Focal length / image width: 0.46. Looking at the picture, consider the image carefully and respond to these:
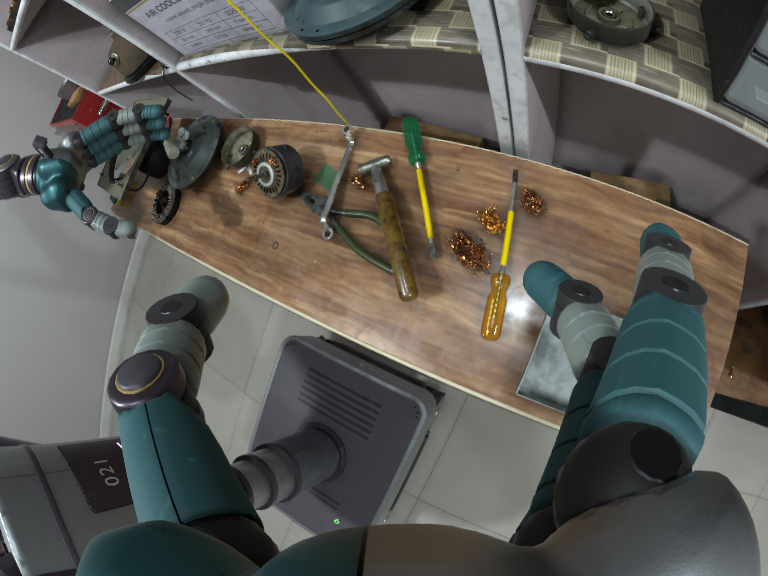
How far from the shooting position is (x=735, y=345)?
0.661m

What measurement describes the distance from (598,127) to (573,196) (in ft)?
1.804

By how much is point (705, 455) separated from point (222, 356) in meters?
2.112

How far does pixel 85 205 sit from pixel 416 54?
2.768 ft

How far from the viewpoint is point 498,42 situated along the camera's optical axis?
0.900ft

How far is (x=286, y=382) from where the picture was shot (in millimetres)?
1100

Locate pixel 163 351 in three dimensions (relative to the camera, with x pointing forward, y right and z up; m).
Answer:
(0.127, -0.093, -0.027)

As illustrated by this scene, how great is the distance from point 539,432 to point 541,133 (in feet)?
3.067

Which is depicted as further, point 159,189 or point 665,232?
point 159,189

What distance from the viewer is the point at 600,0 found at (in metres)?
0.238

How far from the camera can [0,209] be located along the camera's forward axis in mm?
1020

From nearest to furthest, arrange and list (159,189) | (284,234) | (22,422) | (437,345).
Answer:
(437,345), (284,234), (159,189), (22,422)

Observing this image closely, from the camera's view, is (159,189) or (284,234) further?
(159,189)

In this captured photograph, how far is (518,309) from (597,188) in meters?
0.207

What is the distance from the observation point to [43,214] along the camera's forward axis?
50.33 inches

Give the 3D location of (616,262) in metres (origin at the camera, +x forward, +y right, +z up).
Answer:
(0.397, 0.308, 0.034)

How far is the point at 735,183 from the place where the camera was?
0.589 meters

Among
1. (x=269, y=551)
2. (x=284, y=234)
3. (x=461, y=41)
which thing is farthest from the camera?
(x=284, y=234)

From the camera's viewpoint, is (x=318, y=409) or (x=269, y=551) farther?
(x=318, y=409)

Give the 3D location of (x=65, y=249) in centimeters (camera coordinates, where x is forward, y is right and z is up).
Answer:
(147.0, -187.3, 22.6)

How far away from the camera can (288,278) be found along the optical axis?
1.913ft

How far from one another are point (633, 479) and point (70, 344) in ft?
8.622

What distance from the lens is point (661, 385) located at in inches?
2.24
